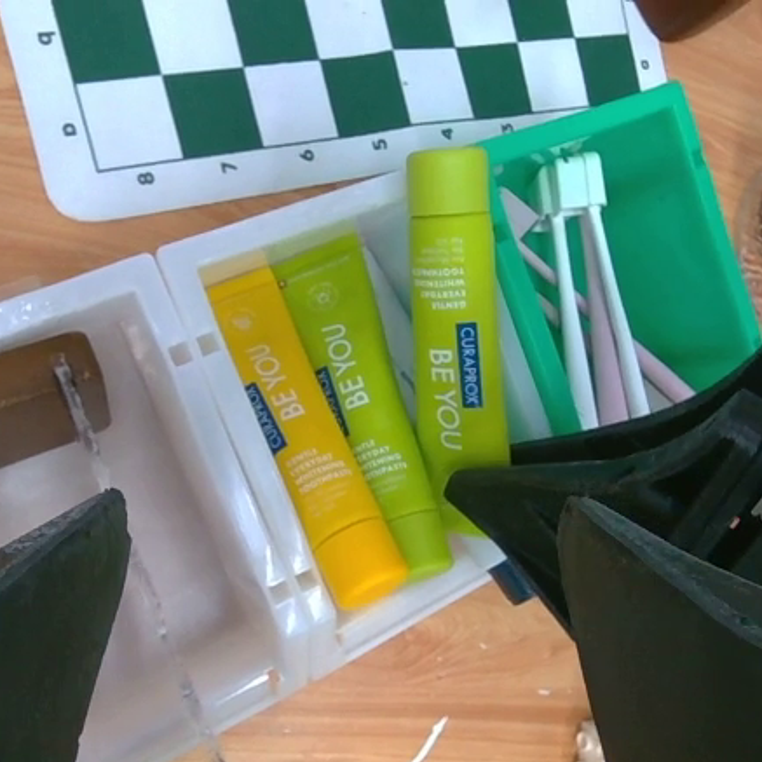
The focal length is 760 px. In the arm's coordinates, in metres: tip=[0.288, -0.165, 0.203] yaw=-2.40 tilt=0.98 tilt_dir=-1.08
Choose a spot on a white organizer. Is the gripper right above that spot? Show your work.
White organizer: at (262, 632)
Spot straight below the gripper: (225, 490)
Gap right in the image ≈ 0.023 m
Gap up in the image ≈ -0.056 m
Image right, in the arm's axes = (cos(yaw), sin(yaw)) = (cos(-2.40), sin(-2.40)) = (-0.737, -0.675)
Image up, in the arm's axes = (-sin(yaw), cos(yaw)) = (0.675, -0.737)
Move = gap right × image right + gap up × image up = 0.023 × (-0.737, -0.675) + (-0.056) × (0.675, -0.737) = (-0.055, 0.026) m
Target = tip + move = (0.288, -0.165) + (-0.055, 0.026) = (0.233, -0.139) m
Length of the move = √((-0.055)² + 0.026²) = 0.061 m
Lined up (within 0.02 m)? 0.061 ≥ 0.02, so no
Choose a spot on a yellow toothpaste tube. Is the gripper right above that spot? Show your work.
Yellow toothpaste tube: at (360, 558)
Spot straight below the gripper: (225, 490)
Gap right in the image ≈ 0.046 m
Gap up in the image ≈ -0.023 m
Image right, in the arm's axes = (cos(yaw), sin(yaw)) = (cos(-2.40), sin(-2.40)) = (-0.737, -0.675)
Image up, in the arm's axes = (-sin(yaw), cos(yaw)) = (0.675, -0.737)
Move = gap right × image right + gap up × image up = 0.046 × (-0.737, -0.675) + (-0.023) × (0.675, -0.737) = (-0.049, -0.014) m
Target = tip + move = (0.288, -0.165) + (-0.049, -0.014) = (0.239, -0.179) m
Length of the move = √((-0.049)² + (-0.014)²) = 0.051 m
Lined up (within 0.02 m)? 0.051 ≥ 0.02, so no
